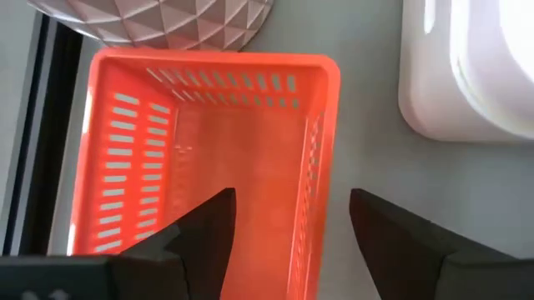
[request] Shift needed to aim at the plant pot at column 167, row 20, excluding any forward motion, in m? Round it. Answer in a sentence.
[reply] Move 0.05 m left and 0.07 m up to align with the plant pot at column 167, row 20.
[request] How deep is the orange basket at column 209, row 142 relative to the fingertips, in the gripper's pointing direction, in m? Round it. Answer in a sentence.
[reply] That'd be 0.07 m.
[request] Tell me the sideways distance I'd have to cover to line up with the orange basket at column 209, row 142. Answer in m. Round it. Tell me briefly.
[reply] Around 0.05 m left.
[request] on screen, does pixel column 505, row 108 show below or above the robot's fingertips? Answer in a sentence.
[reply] Pixel column 505, row 108 appears above the robot's fingertips in the 2D image.
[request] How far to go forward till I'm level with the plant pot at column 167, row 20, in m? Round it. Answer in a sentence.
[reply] It's 0.03 m.
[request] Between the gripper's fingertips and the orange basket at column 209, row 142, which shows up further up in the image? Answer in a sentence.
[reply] In the image, the orange basket at column 209, row 142 appears further up.
